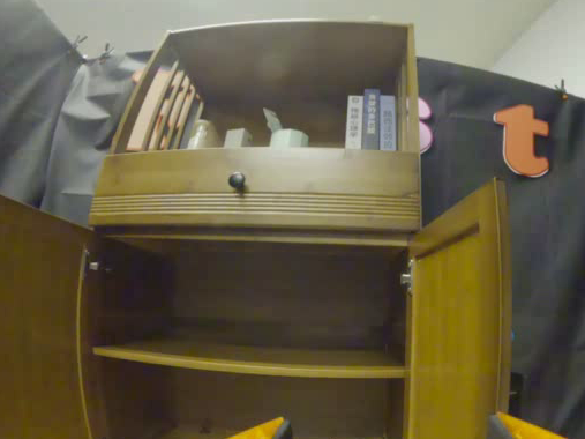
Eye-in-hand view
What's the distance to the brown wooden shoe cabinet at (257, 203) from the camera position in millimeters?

548 mm

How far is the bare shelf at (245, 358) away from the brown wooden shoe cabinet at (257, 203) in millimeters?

276 mm

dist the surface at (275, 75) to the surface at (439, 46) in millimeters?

1806 mm

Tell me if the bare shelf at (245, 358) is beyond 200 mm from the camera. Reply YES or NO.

YES

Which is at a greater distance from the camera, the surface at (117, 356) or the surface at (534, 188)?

the surface at (534, 188)

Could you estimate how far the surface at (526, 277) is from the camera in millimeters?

815 mm

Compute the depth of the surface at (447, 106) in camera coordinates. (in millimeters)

1045 mm

